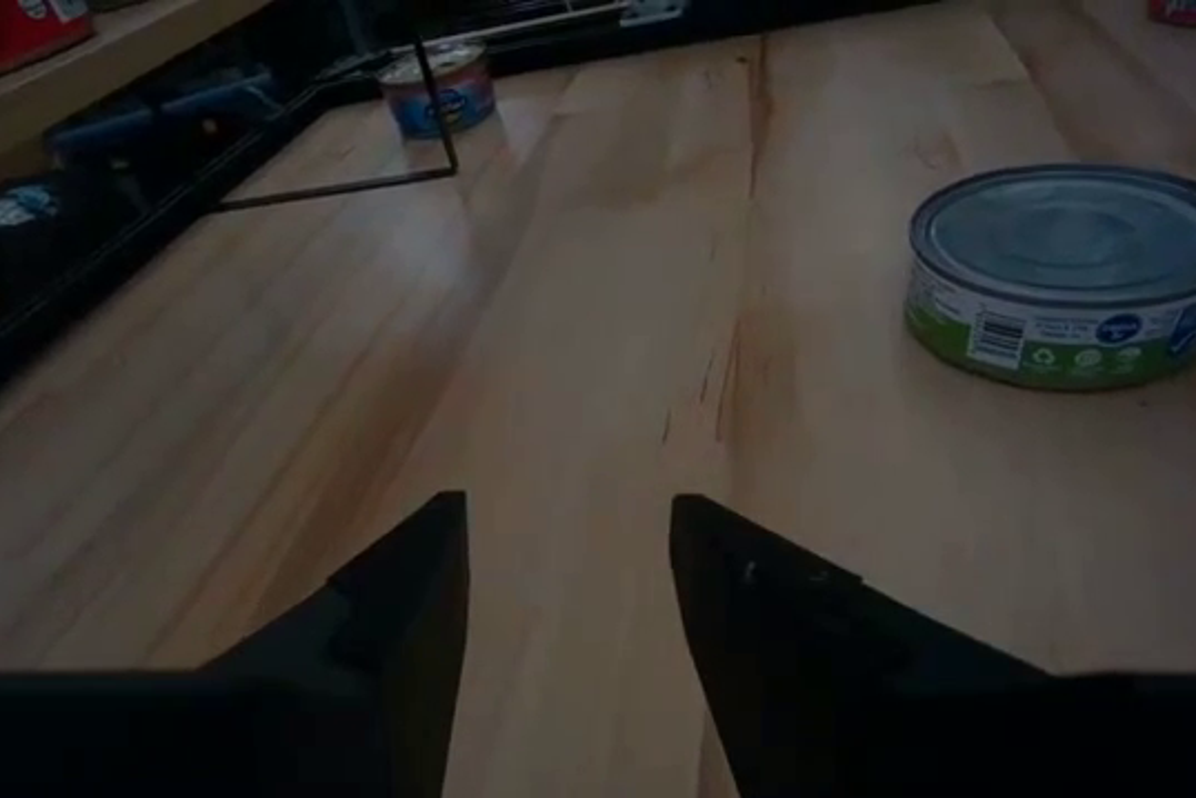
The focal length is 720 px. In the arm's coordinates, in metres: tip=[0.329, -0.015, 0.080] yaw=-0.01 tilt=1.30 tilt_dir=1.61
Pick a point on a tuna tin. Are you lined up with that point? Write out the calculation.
Tuna tin: pixel (1068, 267)
Spot straight below the gripper: (637, 795)
Gap right in the picture ≈ 0.144 m
Gap up in the picture ≈ 0.112 m
Picture right, in the arm's axes = (cos(yaw), sin(yaw)) = (cos(-0.01), sin(-0.01)) = (1.000, -0.010)
Picture up, in the arm's axes = (-sin(yaw), cos(yaw)) = (0.010, 1.000)
Move = gap right × picture right + gap up × picture up = 0.144 × (1.000, -0.010) + 0.112 × (0.010, 1.000) = (0.145, 0.111) m
Target = tip + move = (0.329, -0.015) + (0.145, 0.111) = (0.474, 0.096) m
Distance to move = √(0.145² + 0.111²) = 0.183 m
Lined up (within 0.02 m)? 0.183 ≥ 0.02, so no
